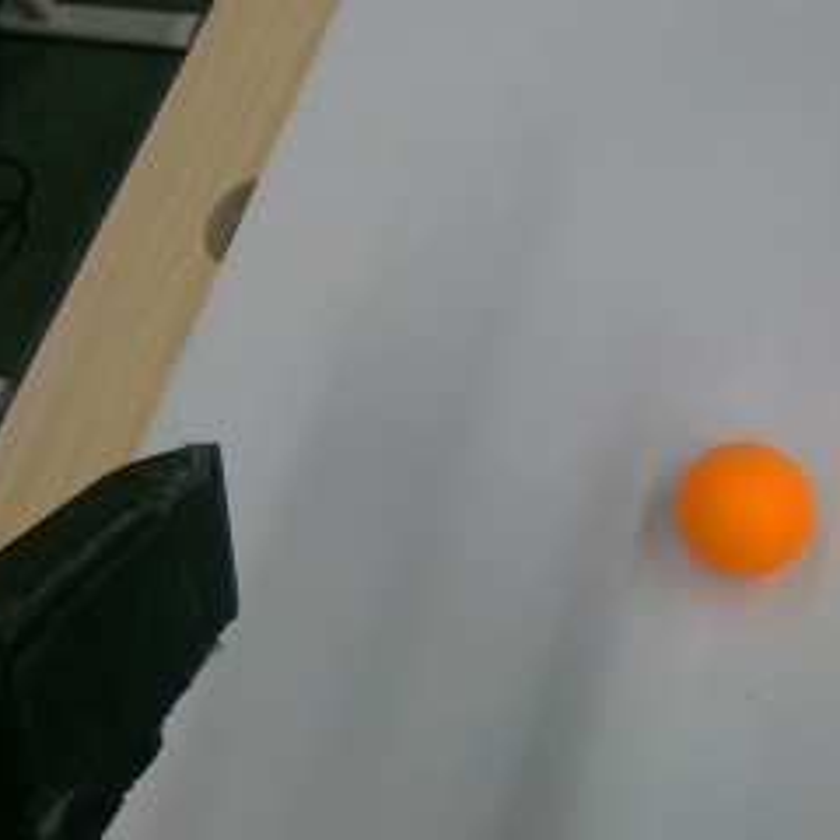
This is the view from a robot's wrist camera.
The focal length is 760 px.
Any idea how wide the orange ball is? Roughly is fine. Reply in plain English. It measures about 38 mm.
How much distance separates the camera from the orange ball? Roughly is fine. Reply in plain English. It's roughly 215 mm from the lens.
